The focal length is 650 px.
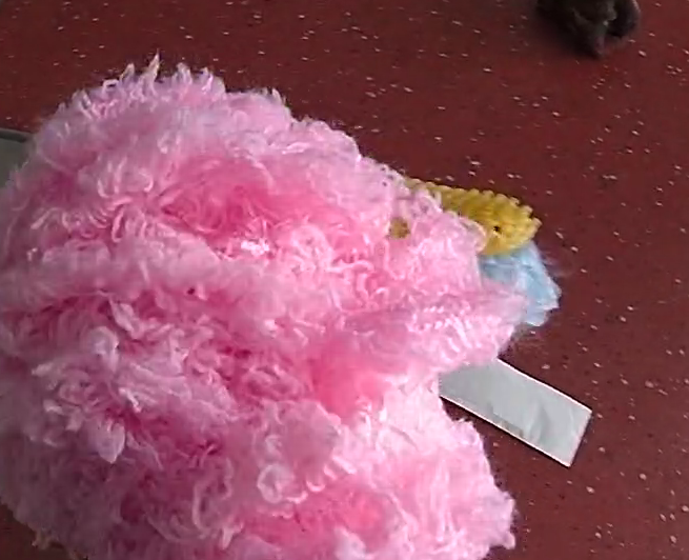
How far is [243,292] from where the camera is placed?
0.271 ft

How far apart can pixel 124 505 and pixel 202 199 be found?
0.142 feet

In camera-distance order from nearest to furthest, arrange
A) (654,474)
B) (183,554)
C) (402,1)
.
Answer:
(183,554) < (654,474) < (402,1)

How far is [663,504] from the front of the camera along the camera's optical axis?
279mm

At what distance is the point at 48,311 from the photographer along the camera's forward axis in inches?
3.29

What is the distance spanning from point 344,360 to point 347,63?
36.6 centimetres

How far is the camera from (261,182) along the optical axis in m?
0.089

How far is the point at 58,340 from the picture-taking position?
82 millimetres

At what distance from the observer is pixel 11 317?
0.084 meters

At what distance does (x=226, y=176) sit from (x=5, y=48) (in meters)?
0.457

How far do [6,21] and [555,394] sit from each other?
488 millimetres

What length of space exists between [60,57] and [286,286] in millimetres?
429

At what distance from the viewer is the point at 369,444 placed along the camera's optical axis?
0.265ft

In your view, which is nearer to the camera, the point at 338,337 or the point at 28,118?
the point at 338,337

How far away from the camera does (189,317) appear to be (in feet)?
0.270

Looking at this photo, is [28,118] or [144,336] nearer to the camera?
[144,336]

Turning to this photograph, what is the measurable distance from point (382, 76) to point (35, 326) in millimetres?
360

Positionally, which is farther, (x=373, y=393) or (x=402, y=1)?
(x=402, y=1)

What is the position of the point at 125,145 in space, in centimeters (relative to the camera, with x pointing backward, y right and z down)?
(-8.9, -3.1, -2.0)

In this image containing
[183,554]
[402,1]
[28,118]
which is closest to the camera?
[183,554]

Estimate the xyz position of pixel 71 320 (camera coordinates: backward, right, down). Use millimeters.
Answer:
(-82, -37, 5)

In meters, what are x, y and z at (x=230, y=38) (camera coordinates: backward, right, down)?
(-0.428, -0.074, -0.171)

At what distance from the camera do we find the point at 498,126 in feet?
1.279
